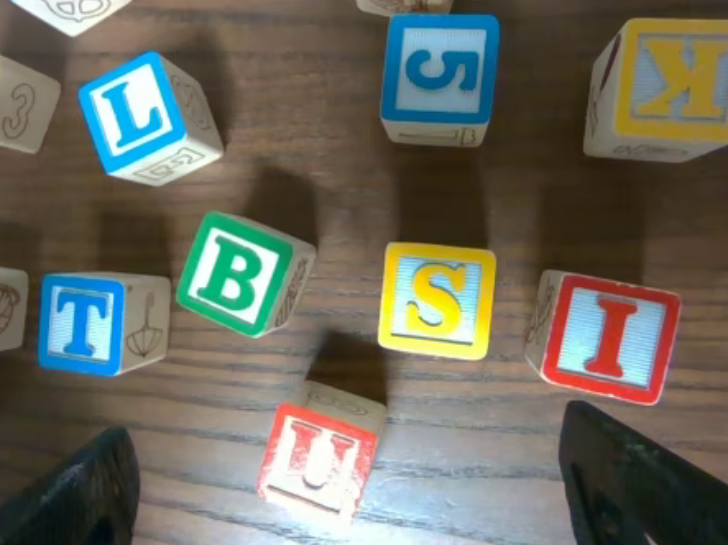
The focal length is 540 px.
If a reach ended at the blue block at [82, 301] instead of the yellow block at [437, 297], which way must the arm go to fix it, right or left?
right
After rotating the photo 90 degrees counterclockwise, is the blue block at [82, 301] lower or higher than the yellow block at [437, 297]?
lower
